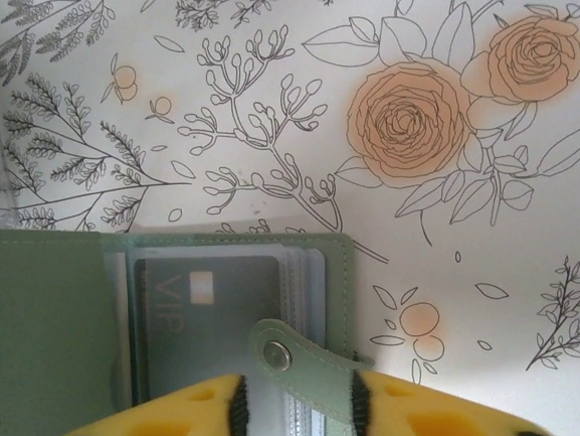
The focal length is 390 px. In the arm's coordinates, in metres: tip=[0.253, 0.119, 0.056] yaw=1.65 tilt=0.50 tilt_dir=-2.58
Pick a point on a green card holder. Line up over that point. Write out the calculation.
Green card holder: at (45, 347)
Spot straight below the gripper: (322, 356)
Gap right in the image ~ -0.070 m
Gap up in the image ~ 0.009 m
Image right, in the arm's axes = (cos(yaw), sin(yaw)) = (cos(1.65), sin(1.65)) = (-0.079, 0.997)
Image up, in the arm's axes = (-sin(yaw), cos(yaw)) = (-0.997, -0.079)
Move = gap right * image right + gap up * image up = -0.070 * (-0.079, 0.997) + 0.009 * (-0.997, -0.079) = (-0.003, -0.071) m
New position = tip + move = (0.253, 0.119) + (-0.003, -0.071) = (0.250, 0.048) m
Length of the move = sqrt((-0.003)**2 + (-0.071)**2) = 0.071 m
Lined up already (within 0.02 m)? 0.071 >= 0.02, so no
